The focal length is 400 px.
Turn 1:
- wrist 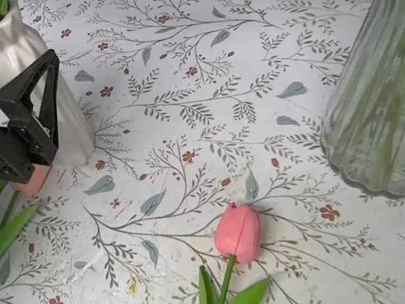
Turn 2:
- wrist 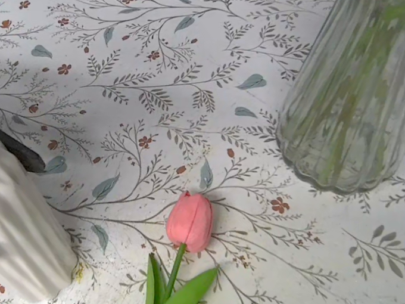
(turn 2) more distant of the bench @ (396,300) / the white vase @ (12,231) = bench
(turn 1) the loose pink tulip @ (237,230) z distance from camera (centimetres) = 32
